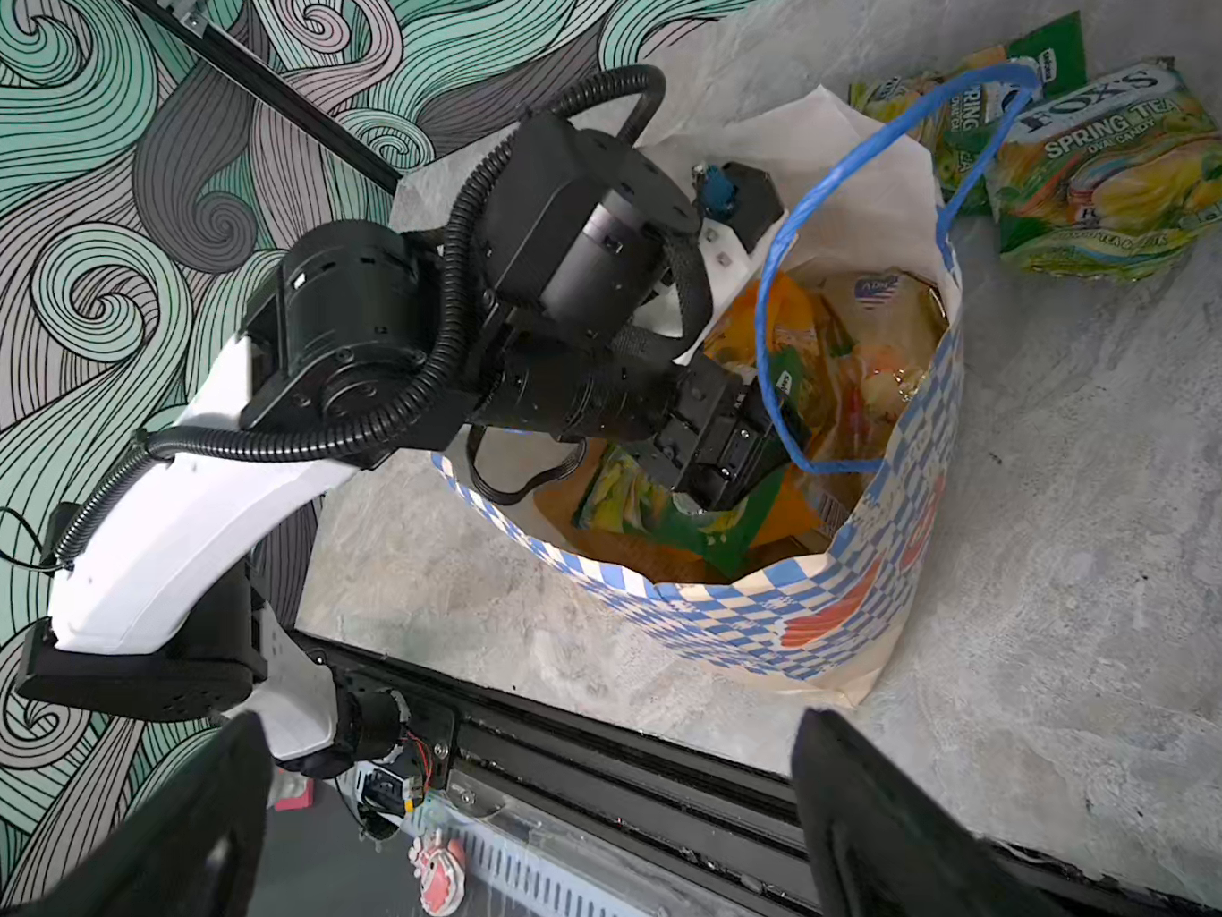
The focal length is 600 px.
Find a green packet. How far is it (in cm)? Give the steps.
Position in the image: (1115, 174)
Edge pixels: (1074, 91), (1148, 274)
Apparent size = sqrt((1148 - 1074)^2 + (274 - 91)^2) = 197 px
Actual size ≈ 12.7 cm
Depth = focal length * actual size / apparent size = 600 * 12.7 / 197 = 38.7 cm
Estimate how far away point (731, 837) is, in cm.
44.0
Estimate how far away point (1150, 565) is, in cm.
34.9
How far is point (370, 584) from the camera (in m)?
0.79
